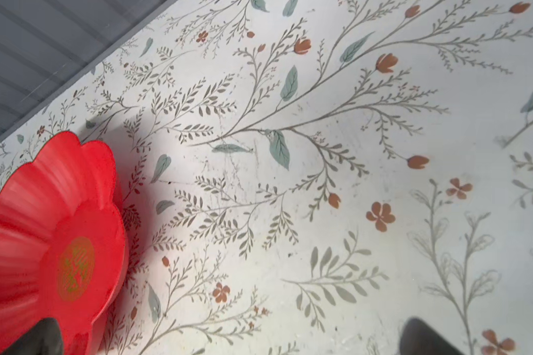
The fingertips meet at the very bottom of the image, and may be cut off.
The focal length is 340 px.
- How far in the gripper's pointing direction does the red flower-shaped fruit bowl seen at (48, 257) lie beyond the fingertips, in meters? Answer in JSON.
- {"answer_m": 0.232}
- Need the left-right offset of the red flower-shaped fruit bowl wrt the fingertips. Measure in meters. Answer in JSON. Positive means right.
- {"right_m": -0.205}
